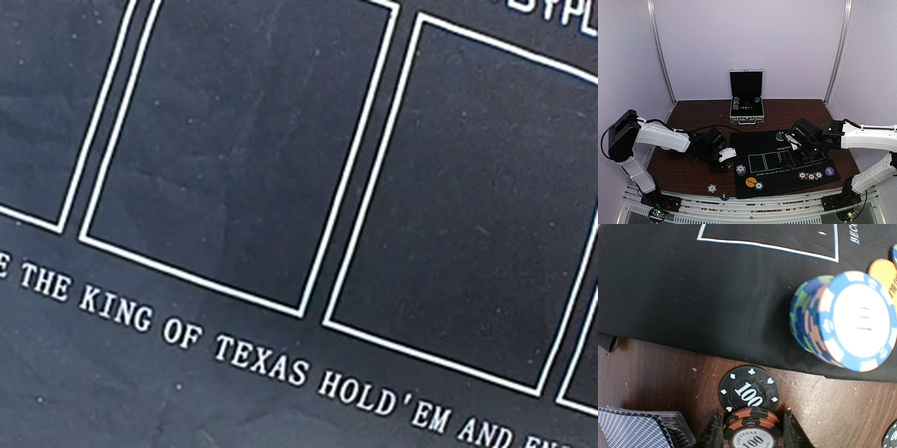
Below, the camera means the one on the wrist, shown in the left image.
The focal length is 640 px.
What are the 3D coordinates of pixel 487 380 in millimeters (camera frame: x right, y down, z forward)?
(57, 46, 182)

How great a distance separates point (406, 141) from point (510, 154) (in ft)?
0.103

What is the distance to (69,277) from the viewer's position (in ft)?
0.609

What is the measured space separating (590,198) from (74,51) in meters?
0.163

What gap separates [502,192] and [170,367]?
0.110 m

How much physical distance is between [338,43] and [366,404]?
0.106 m

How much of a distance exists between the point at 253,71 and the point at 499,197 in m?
0.080

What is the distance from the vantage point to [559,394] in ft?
0.596

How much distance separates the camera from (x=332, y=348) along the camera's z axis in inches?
7.24

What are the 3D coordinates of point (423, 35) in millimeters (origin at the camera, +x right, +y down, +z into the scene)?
(38, -55, 182)

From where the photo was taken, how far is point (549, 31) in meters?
0.181

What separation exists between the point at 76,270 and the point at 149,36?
0.075m

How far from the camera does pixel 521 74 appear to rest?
181 millimetres

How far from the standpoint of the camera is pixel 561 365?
182 millimetres

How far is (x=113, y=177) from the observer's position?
18.5 centimetres

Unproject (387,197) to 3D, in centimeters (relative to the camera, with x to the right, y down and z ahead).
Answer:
(2.5, -0.8, 18.3)

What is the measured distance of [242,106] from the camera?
7.26 inches

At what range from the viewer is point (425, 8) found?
18.2 cm
